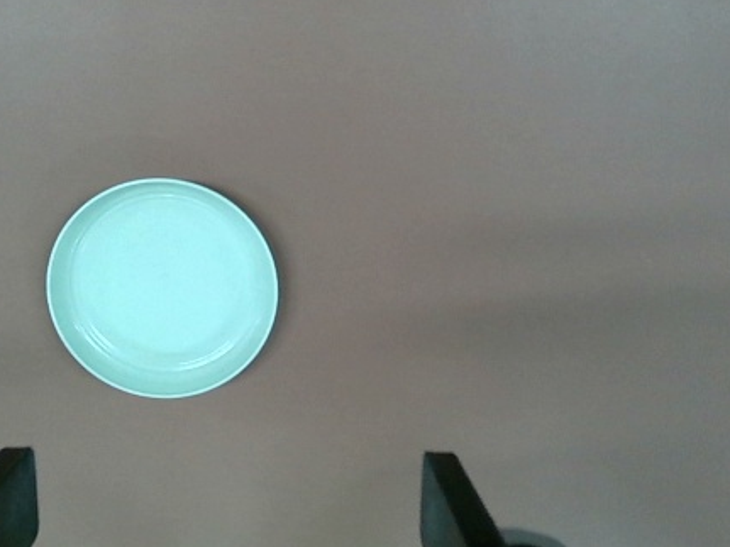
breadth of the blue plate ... 198 millimeters
